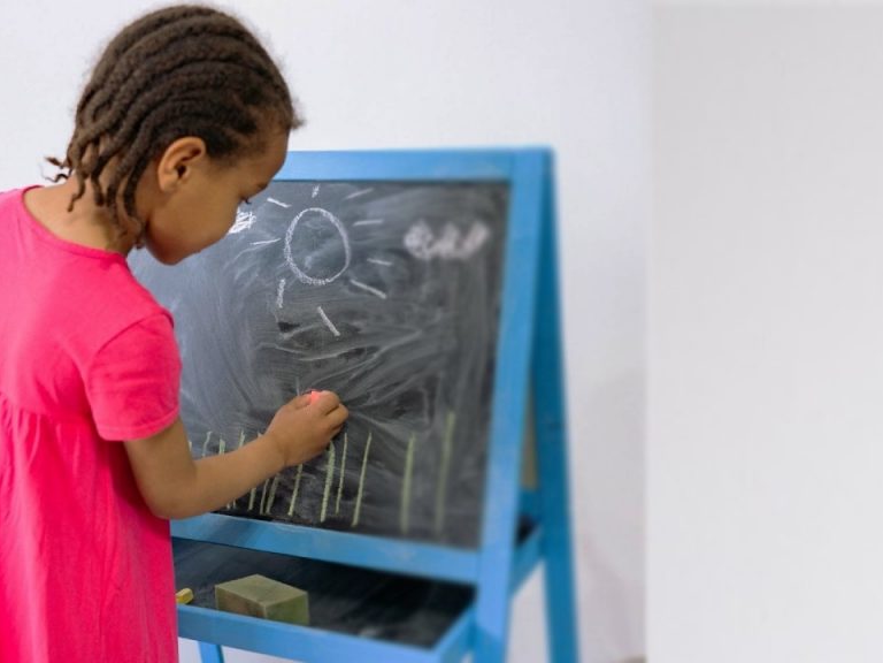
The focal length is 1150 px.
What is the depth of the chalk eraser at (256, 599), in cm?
114.1
